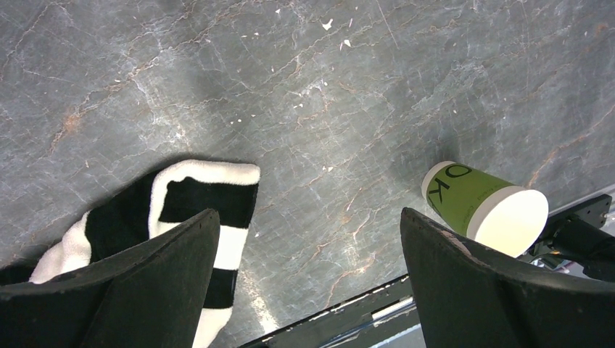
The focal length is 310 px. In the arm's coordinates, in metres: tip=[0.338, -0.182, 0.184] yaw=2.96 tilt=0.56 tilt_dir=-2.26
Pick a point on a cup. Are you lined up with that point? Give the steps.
Cup: pixel (492, 210)
Spot straight below the gripper: (257, 127)
Error right in the image ≈ 0.198 m
Error up in the image ≈ -0.070 m
Image right, in the arm's axes = (cos(yaw), sin(yaw)) = (cos(2.96), sin(2.96)) = (-0.984, 0.181)
Image up, in the arm's axes = (-sin(yaw), cos(yaw)) = (-0.181, -0.984)
Move = error right × image right + error up × image up = 0.198 × (-0.984, 0.181) + (-0.070) × (-0.181, -0.984) = (-0.182, 0.105) m
Target = tip + move = (0.338, -0.182) + (-0.182, 0.105) = (0.156, -0.077) m
Distance to move = √((-0.182)² + 0.105²) = 0.210 m
Lined up (within 0.02 m)? 0.210 ≥ 0.02, so no
